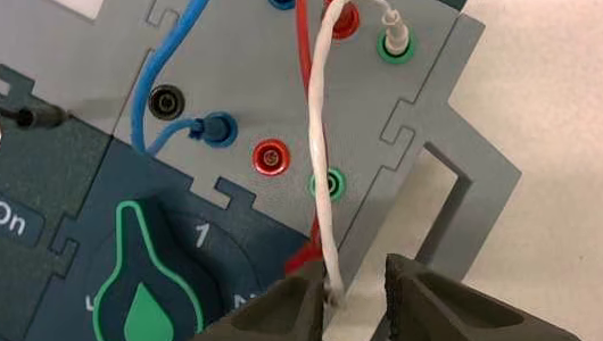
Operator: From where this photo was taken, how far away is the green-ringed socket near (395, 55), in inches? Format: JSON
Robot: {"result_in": 7.0}
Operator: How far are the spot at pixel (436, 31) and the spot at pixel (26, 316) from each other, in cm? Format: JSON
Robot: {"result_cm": 20.1}
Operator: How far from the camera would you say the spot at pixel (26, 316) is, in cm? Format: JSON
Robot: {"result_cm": 20.6}
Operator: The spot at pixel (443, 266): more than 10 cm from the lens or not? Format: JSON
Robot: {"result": true}
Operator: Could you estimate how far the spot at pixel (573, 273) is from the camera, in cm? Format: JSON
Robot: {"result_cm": 25.5}
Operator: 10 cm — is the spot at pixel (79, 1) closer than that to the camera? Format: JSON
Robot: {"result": false}
